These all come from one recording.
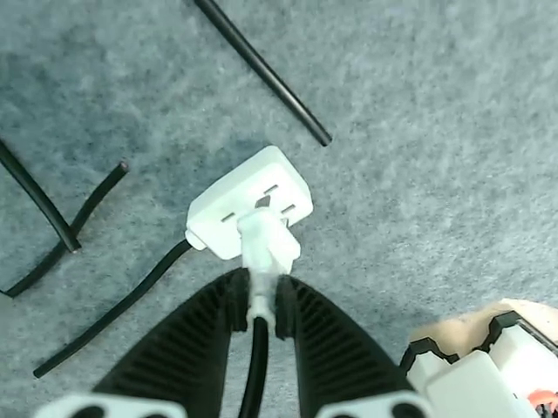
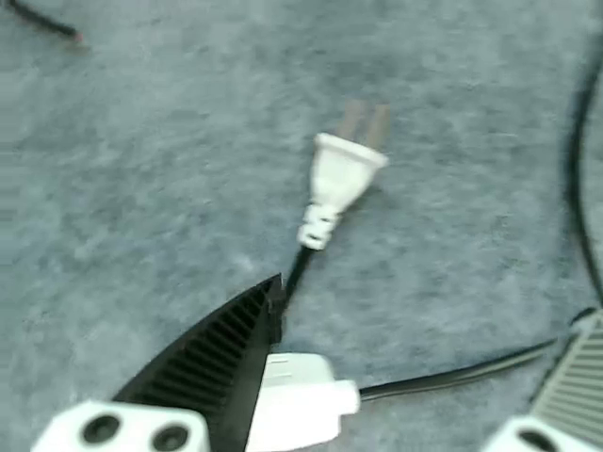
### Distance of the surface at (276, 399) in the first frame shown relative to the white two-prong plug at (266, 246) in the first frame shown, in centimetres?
16.4

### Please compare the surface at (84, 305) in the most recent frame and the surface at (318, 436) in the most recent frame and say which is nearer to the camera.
surface at (318, 436) in the most recent frame

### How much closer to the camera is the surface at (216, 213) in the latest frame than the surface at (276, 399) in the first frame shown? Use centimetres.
9.4

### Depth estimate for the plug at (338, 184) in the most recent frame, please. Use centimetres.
14.2

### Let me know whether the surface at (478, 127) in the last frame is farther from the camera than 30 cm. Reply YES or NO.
NO

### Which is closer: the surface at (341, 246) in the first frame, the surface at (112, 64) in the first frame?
surface at (112, 64) in the first frame

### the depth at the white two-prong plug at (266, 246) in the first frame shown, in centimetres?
13.1

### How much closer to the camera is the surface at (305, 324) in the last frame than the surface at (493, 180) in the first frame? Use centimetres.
3.0

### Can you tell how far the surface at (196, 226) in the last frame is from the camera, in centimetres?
15.9

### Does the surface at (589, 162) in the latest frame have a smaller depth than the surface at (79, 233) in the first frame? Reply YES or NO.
YES

